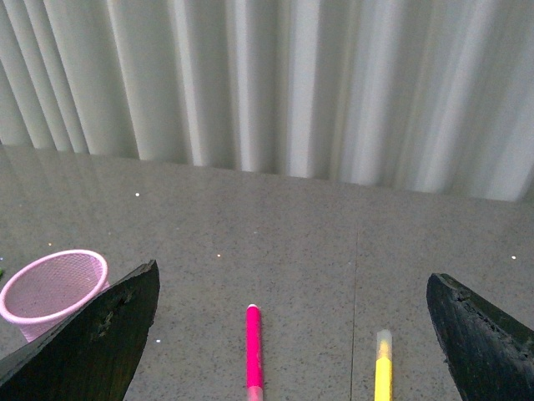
In the camera's image, would moving the pink pen @ column 254, row 378 straight to the left head it toward the yellow marker @ column 385, row 340? no
If the camera swivels sideways, in which direction, right or left, does the yellow marker @ column 385, row 340 get centred before it is lost? right
